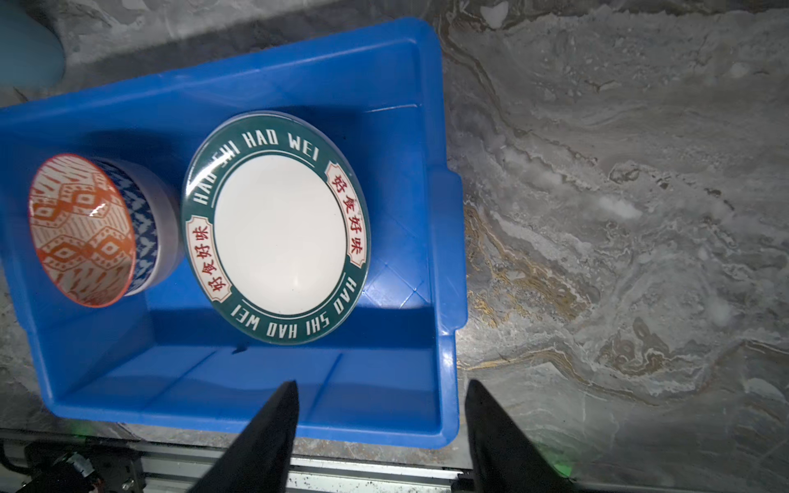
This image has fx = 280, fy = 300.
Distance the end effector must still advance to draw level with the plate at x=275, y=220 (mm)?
162 mm
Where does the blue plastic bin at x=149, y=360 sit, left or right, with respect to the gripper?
left
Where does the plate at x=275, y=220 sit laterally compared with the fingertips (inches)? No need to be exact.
left: 4 in
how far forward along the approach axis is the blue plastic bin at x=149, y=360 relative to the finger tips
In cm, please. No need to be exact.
16 cm
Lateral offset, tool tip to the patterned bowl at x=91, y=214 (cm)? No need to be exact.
left: 27 cm
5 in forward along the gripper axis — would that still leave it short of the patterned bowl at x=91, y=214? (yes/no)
yes
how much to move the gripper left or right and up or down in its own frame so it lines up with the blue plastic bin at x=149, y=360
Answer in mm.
left: 251 mm / down: 160 mm
